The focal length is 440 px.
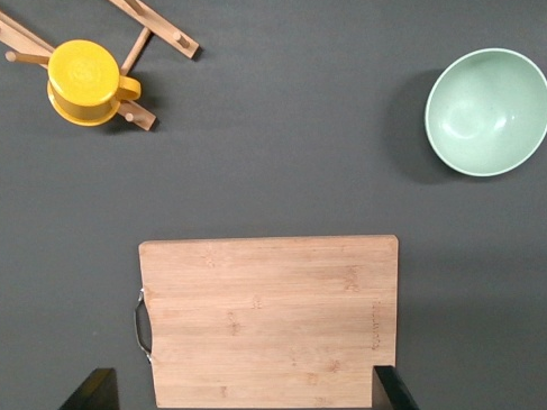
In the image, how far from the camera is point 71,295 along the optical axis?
1.922ft

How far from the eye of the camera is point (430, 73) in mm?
524

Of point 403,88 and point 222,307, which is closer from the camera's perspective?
point 403,88

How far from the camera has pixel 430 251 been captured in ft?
1.818

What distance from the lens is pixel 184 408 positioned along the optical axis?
59.9cm

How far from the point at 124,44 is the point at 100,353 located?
410mm

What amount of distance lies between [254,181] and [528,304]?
392 mm

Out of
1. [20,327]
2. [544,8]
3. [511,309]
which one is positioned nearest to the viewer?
[544,8]

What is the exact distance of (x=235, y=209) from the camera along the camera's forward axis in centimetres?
55.8

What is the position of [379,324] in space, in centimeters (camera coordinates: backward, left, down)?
(-55.6, -13.7, 15.5)

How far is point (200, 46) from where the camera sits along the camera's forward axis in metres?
0.532

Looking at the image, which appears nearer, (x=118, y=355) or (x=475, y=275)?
(x=475, y=275)

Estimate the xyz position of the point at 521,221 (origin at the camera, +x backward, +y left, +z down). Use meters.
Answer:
(-0.544, -0.313, 0.021)

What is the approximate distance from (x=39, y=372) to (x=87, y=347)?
0.083 m

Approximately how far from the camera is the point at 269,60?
0.530 meters

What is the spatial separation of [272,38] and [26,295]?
0.471 m

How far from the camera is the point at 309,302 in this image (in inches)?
21.91

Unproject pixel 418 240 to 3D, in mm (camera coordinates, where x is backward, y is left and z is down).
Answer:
(-553, -185, 46)

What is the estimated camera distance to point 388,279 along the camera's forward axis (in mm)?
546

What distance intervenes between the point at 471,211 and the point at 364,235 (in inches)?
5.36

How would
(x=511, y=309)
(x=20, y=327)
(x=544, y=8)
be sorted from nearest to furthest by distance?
(x=544, y=8) → (x=511, y=309) → (x=20, y=327)

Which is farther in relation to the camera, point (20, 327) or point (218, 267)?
point (20, 327)

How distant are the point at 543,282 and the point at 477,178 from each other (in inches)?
6.49
